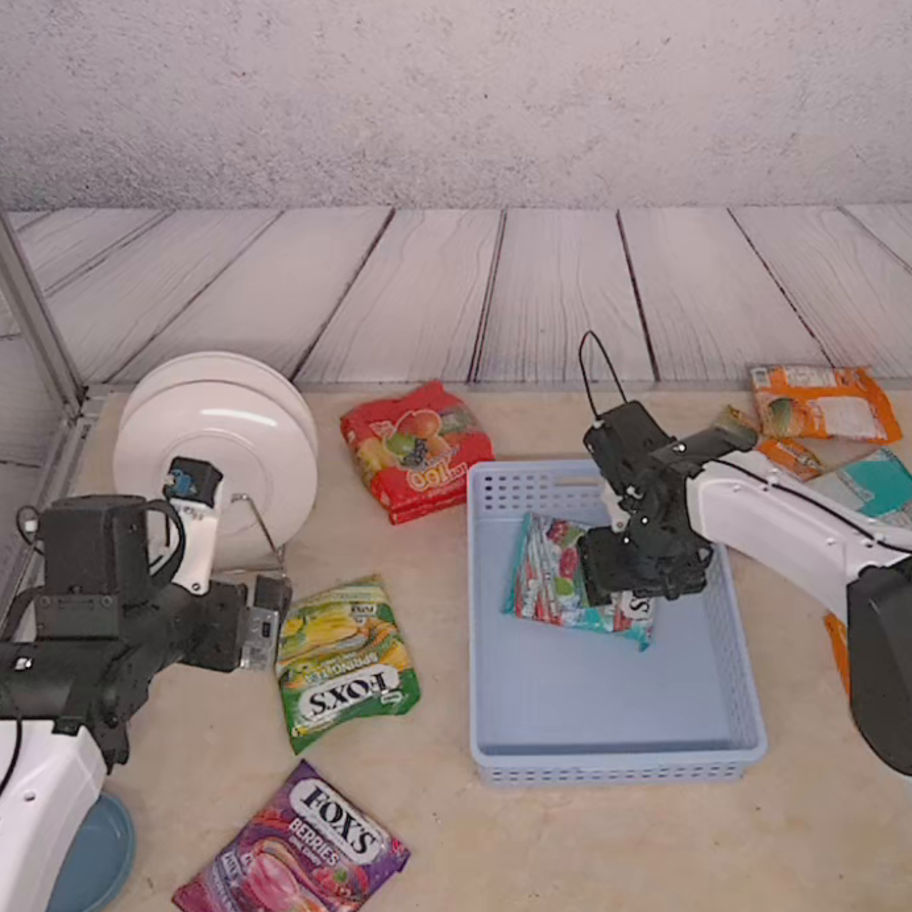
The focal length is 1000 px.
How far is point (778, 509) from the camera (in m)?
0.678
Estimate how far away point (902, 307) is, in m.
1.182
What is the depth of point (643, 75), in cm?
96.2
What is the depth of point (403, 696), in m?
0.957
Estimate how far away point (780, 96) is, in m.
0.982
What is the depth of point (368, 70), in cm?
96.2
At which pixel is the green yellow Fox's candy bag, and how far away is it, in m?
(347, 659), 0.971 m
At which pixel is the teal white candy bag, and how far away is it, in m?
(881, 483), 1.116 m
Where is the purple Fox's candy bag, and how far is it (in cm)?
(272, 896), 82.4 cm
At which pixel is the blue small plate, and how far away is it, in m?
(102, 846), 0.865 m
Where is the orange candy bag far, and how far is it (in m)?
(795, 405), 1.189 m
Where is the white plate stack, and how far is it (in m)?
(252, 418), 0.966 m
